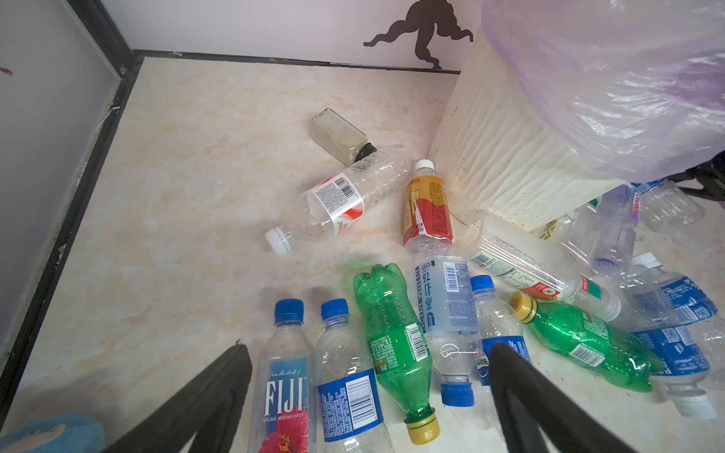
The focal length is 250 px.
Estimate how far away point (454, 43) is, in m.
0.576
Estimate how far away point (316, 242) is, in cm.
34.0
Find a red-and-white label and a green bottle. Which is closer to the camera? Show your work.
Red-and-white label: at (336, 192), depth ≈ 31.0 cm
Green bottle: at (396, 342), depth ≈ 24.8 cm
Comparison: 24.8 < 31.0
Closer: green bottle
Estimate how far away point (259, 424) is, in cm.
21.1
